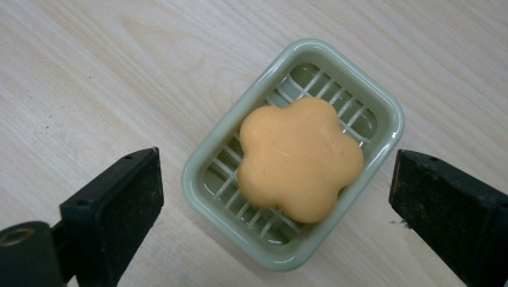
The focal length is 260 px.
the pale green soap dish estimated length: 11.9 cm.
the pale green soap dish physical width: 8.5 cm.
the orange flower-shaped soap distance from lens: 12.6 cm.
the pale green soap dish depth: 16.7 cm.
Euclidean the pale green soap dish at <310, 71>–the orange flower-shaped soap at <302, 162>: 7.0 cm.
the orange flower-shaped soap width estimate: 5.8 cm.
